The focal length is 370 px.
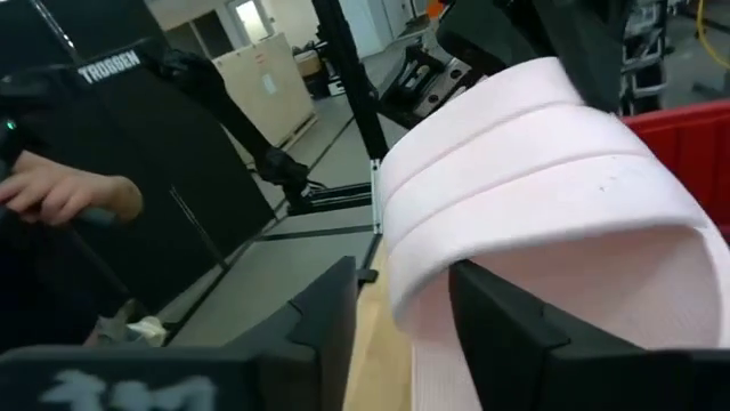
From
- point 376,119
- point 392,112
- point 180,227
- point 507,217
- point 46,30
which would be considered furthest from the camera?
point 180,227

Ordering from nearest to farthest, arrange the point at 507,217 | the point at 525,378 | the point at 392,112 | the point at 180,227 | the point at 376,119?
1. the point at 525,378
2. the point at 507,217
3. the point at 392,112
4. the point at 376,119
5. the point at 180,227

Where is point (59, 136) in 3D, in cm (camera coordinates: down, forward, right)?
(-34.4, 175.8, -147.7)

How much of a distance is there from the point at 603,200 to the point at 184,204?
8.050ft

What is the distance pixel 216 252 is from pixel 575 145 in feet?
8.40

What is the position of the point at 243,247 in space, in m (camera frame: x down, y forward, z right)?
(0.273, 2.572, -0.858)

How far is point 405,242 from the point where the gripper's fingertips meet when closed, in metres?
0.01

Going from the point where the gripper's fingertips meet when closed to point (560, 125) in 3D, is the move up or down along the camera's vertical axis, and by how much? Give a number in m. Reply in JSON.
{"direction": "up", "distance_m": 0.043}

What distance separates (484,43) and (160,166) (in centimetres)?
233.5

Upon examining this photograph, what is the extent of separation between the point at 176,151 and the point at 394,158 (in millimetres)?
2378

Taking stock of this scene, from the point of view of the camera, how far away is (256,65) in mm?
3542

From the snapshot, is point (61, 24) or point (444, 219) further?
point (61, 24)

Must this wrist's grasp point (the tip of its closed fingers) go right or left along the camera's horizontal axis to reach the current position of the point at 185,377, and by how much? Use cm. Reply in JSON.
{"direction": "left", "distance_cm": 2.8}

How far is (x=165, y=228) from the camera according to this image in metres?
2.17

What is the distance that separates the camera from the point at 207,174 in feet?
7.74

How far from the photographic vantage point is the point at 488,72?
17.5cm

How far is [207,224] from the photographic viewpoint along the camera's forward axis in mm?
2371

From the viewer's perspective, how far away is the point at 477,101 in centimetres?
12.5

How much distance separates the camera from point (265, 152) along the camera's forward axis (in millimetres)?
783

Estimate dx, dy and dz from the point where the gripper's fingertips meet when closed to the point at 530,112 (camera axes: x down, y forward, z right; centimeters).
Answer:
(-4.8, 0.5, 4.0)

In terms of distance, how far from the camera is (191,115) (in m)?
2.26

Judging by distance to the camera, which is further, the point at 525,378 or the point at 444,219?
the point at 444,219

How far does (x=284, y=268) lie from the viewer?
220.5 cm

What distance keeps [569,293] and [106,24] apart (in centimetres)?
241.0

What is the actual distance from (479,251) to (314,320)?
2.05 inches

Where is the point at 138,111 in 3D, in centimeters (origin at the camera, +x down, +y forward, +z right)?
(-53.4, 202.4, -126.0)

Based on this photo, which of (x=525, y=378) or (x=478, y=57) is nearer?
(x=525, y=378)
